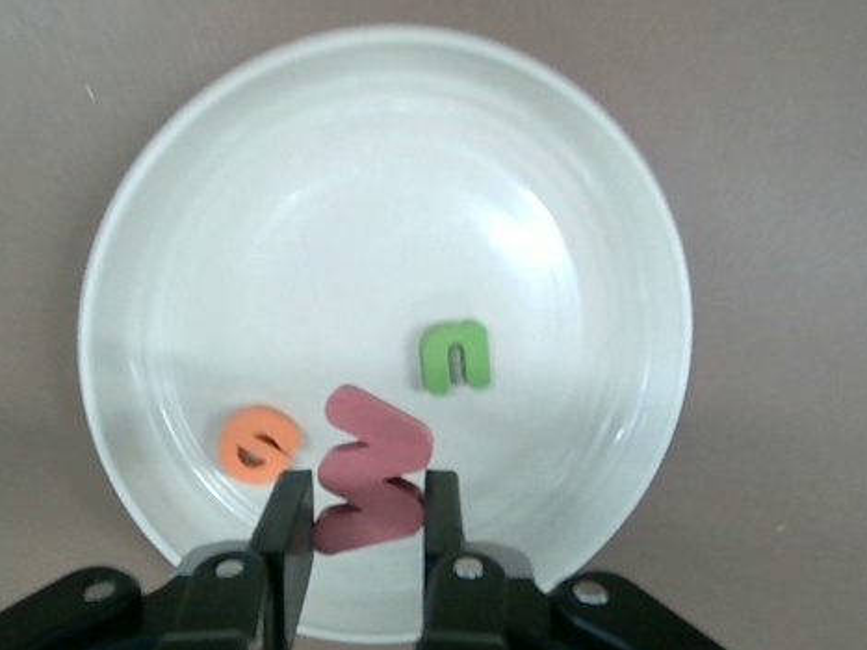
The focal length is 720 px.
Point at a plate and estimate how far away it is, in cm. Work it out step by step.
Location: (374, 186)
Opposite edges: (83, 280), (689, 319)
Size in the image = √((689 − 83)² + (319 − 280)²) = 607 px
Actual size ≈ 19.6 cm
Depth = focal length × actual size ÷ size in the image = 720 × 19.6 ÷ 607 = 23.2 cm
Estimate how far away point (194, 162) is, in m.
0.219
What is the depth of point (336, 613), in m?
0.238
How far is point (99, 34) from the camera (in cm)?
23.2
